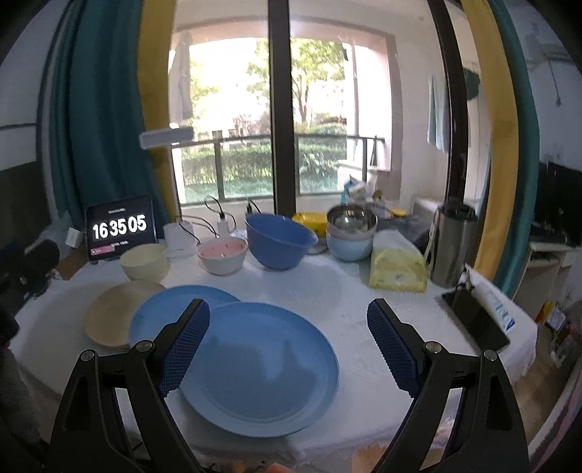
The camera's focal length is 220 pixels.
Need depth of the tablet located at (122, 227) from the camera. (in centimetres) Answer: 53.6 cm
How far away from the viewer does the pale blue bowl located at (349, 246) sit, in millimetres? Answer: 465 mm
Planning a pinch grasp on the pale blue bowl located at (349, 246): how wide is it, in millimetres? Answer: 106 mm
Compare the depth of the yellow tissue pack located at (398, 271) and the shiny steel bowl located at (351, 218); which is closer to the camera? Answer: the yellow tissue pack
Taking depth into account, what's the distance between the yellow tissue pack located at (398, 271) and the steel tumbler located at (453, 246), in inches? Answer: 4.7 in
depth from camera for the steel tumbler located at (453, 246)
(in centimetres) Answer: 33.5 cm
